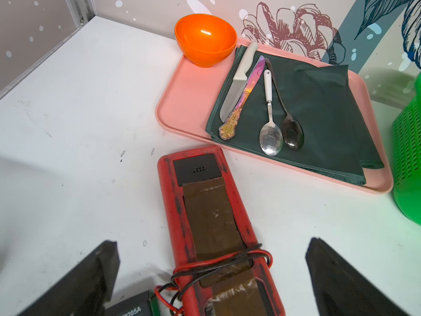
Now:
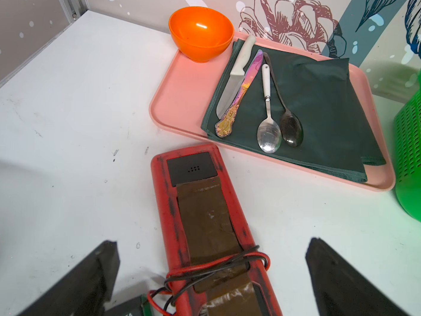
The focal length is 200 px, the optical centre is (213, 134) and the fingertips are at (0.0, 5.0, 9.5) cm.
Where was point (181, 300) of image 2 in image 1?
[187, 294]
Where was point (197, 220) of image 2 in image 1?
[202, 218]
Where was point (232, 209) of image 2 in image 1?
[236, 208]
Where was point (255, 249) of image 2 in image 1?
[258, 246]
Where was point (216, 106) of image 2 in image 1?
[219, 110]
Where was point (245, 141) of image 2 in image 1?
[248, 143]
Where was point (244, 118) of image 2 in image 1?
[246, 121]
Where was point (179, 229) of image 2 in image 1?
[185, 227]
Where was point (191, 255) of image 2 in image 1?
[197, 252]
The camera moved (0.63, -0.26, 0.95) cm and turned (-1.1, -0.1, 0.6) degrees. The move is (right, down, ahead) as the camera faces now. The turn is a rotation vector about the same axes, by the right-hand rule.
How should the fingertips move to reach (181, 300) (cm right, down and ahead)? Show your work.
Match in image 1: (187, 294)
Lens distortion: small
With the camera's turn undone = (187, 294) rotated by (1.1, 0.1, -0.6) degrees = (189, 288)
Parallax in y = 288 - 300 = -12 px
Pixels from centre = 288 - 134 = 154 px
Depth = (focal length * move down - pixels from centre * move ahead) / parallax = (200 * (-0.26) - 154 * 0.95) / (-12) = (-52 - 146.3) / (-12) = -198.3 / (-12) = 16.5 cm
Right of the camera ~ -2.7 cm
Down from the camera ~ 12.9 cm
From the fingertips = (right, down, depth) - fingertips = (-2.7, 12.9, 16.5) - (0.0, 5.0, 9.5) = (-2.7, 7.9, 7.0) cm
Between the fingers? no
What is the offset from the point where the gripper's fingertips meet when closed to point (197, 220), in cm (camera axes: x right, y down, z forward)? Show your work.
Match in image 1: (202, 218)
Lens distortion: small
With the camera's turn undone = (202, 218) rotated by (1.1, 0.1, -0.6) degrees = (203, 214)
Parallax in x = 203 - 197 = 6 px, too small to triangulate
Estimated depth ~ 20.1 cm
Right of the camera ~ -1.6 cm
Down from the camera ~ 8.1 cm
From the fingertips = (right, down, depth) - fingertips = (-1.6, 8.1, 20.1) - (0.0, 5.0, 9.5) = (-1.6, 3.1, 10.6) cm
Between the fingers? no
